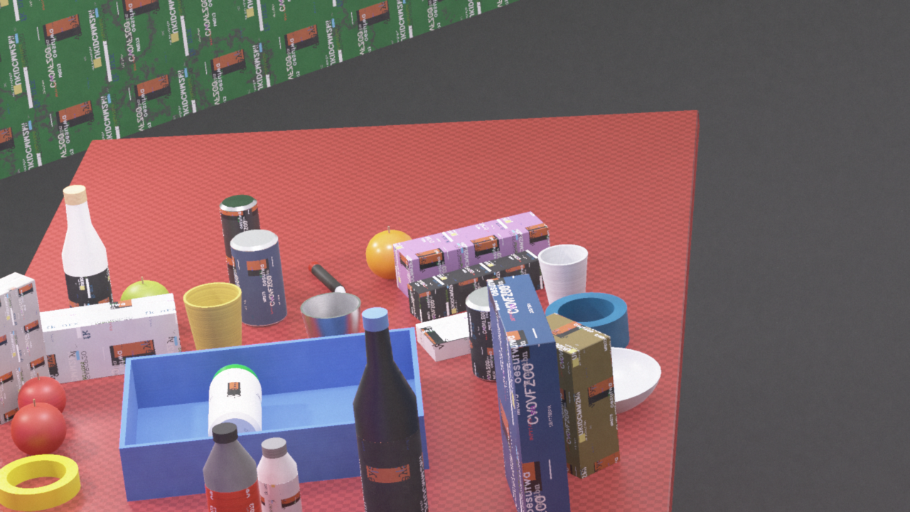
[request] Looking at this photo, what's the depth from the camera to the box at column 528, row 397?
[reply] 12.8 ft
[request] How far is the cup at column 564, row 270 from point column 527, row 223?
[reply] 0.6 ft
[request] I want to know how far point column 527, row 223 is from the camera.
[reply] 15.4 ft
